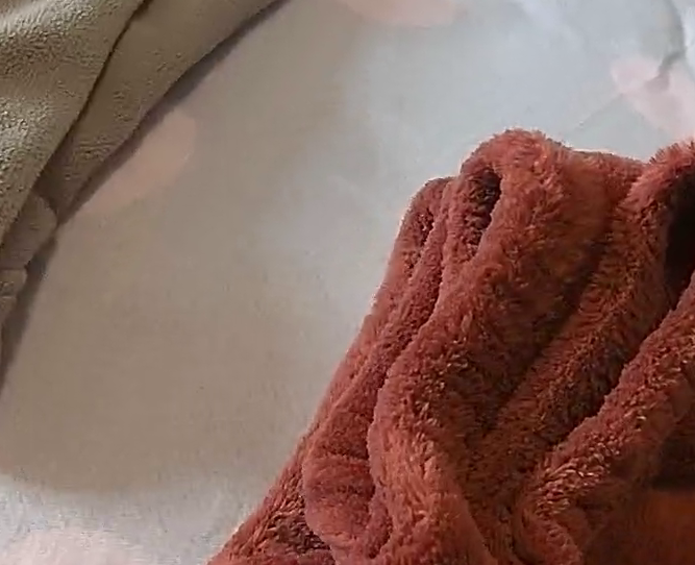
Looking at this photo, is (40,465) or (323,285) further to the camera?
(323,285)

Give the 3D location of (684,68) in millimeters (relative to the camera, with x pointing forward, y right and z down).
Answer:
(397, 182, -126)

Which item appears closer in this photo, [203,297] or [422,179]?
[203,297]

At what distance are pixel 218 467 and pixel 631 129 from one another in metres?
0.246

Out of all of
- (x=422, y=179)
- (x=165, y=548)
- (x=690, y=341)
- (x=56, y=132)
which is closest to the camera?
(x=690, y=341)

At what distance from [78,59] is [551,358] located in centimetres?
19.7

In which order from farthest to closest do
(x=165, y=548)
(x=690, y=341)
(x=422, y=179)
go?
(x=422, y=179) > (x=165, y=548) > (x=690, y=341)

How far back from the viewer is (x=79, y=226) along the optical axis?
25.1 centimetres

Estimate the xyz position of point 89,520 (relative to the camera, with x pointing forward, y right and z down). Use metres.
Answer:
(0.187, -0.068, 0.058)

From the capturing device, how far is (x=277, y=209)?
0.267 metres

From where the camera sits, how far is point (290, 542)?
0.154m

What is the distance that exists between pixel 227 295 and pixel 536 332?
13.2 centimetres

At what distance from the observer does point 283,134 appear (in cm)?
29.4

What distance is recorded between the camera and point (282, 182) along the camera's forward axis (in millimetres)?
277

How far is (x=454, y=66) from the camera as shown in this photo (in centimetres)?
34.5

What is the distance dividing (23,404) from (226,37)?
18.3cm

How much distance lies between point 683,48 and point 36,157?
359 millimetres

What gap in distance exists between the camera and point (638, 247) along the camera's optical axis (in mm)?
131

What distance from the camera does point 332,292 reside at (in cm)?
24.7

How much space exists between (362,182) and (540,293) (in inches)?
6.33

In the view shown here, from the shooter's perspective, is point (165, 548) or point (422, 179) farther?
point (422, 179)

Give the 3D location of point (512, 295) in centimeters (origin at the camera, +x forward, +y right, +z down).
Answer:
(12.7, 2.7, 0.2)

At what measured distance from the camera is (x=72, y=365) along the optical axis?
217 millimetres
